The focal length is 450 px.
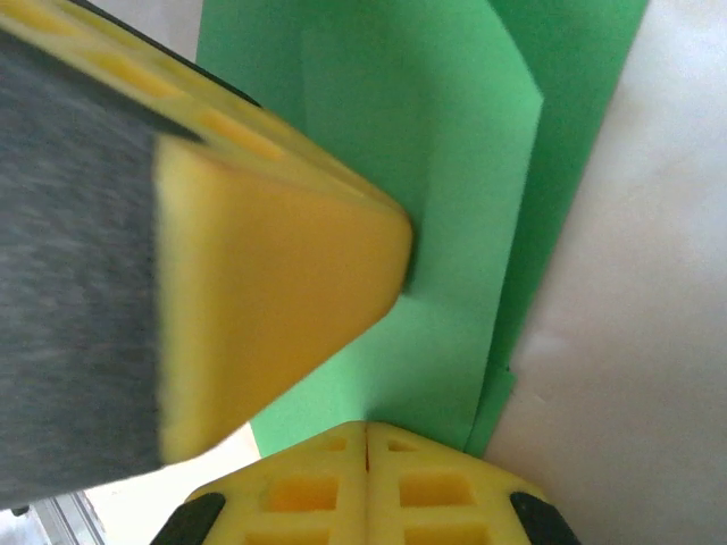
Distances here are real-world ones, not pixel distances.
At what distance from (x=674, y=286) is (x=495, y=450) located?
3.9 cm

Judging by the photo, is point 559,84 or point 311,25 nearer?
point 559,84

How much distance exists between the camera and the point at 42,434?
4.3cm

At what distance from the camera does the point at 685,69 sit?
5.5cm

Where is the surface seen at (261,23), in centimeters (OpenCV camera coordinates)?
(-2.2, -5.5, 9.5)

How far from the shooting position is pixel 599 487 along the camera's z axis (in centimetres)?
6.8

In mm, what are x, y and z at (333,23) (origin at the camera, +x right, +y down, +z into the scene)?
(-6, -48, 83)

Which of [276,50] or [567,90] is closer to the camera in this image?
[567,90]

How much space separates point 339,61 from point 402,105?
1.8cm

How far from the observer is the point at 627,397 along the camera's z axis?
0.209 ft

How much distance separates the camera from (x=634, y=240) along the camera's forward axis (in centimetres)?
6.1

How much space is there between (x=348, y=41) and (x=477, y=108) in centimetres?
3.0

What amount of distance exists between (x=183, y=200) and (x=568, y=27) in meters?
0.056

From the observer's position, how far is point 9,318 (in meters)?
0.038

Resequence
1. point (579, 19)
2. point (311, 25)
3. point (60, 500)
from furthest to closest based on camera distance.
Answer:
point (60, 500) → point (311, 25) → point (579, 19)

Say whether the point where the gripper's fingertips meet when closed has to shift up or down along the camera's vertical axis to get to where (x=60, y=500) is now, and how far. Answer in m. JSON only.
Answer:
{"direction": "down", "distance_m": 0.083}

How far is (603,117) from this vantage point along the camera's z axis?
6.0 centimetres

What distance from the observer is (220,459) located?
0.433 ft

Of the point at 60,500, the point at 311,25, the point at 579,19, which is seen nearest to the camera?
the point at 579,19

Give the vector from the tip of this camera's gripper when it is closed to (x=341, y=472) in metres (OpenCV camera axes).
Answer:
(-0.004, -0.005, -0.023)

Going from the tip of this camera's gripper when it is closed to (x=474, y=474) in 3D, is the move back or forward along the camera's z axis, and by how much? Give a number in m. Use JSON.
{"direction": "back", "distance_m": 0.024}

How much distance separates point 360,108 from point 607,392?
0.063 metres

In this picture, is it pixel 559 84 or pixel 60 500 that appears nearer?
pixel 559 84

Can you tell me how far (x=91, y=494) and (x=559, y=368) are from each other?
0.729 feet

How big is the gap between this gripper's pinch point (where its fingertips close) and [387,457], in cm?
2.0

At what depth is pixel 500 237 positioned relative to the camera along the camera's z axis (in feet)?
0.230

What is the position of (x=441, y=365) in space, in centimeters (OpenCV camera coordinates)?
(1.4, 1.6, 8.0)
